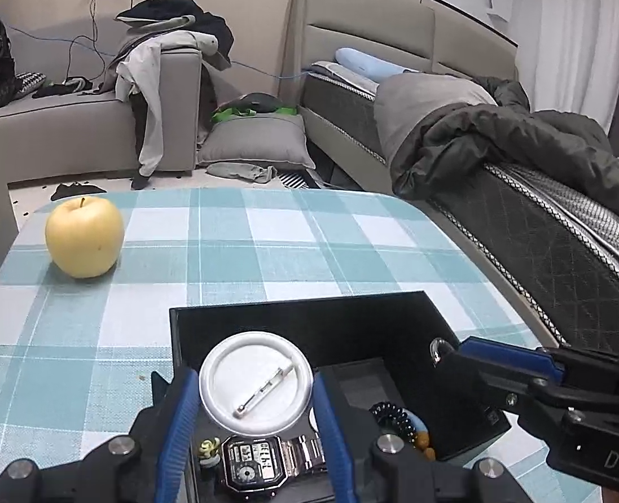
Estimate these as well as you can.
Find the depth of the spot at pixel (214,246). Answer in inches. 13.9 in
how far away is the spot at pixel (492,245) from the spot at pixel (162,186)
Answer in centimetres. 110.8 cm
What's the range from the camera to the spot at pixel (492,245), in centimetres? 72.7 cm
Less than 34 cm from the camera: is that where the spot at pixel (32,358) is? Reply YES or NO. YES
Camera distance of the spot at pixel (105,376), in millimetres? 199 mm
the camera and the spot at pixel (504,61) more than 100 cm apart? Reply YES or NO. YES
